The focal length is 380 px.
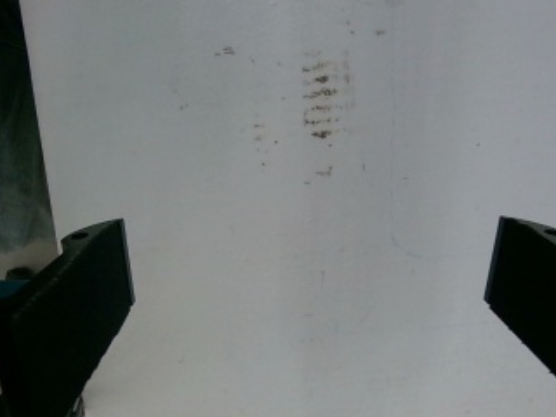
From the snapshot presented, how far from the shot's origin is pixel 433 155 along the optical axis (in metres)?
0.338

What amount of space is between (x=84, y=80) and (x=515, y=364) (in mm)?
489

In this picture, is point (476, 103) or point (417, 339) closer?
point (476, 103)

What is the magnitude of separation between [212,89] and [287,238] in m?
0.145

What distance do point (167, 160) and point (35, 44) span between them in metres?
0.138

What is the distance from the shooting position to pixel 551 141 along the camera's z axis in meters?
0.345

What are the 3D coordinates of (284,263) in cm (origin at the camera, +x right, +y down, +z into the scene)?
(0.5, 5.0, 34.8)

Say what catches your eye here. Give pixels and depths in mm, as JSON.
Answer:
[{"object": "mat", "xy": [384, 261], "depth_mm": 356}]

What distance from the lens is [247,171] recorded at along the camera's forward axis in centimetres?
32.9

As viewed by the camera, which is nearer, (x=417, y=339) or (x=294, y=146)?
(x=294, y=146)

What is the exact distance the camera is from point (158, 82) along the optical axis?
0.308 meters

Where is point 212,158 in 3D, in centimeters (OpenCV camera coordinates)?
(-5.6, -4.3, 32.4)

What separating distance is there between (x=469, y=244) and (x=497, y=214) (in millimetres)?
37

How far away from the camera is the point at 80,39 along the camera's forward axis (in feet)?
0.975

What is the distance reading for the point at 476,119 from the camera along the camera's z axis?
33.4 cm

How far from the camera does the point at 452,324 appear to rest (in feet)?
1.230

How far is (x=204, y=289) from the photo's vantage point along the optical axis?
348 millimetres

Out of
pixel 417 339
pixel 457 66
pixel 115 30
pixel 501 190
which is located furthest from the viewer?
pixel 417 339
